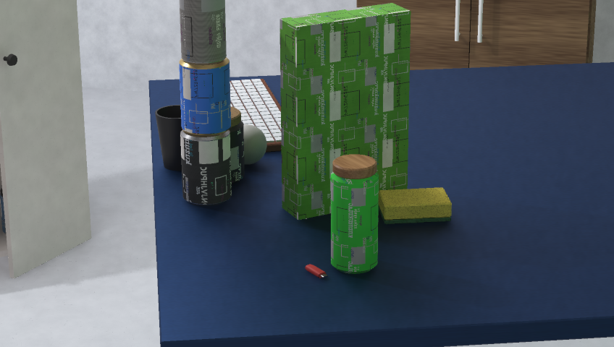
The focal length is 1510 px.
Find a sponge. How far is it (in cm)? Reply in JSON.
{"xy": [414, 205], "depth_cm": 219.3}
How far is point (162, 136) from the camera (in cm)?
239.1
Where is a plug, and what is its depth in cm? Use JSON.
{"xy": [316, 271], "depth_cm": 203.1}
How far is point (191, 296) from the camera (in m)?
1.98
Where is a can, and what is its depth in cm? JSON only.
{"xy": [205, 98], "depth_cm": 220.6}
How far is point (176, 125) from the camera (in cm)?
237.1
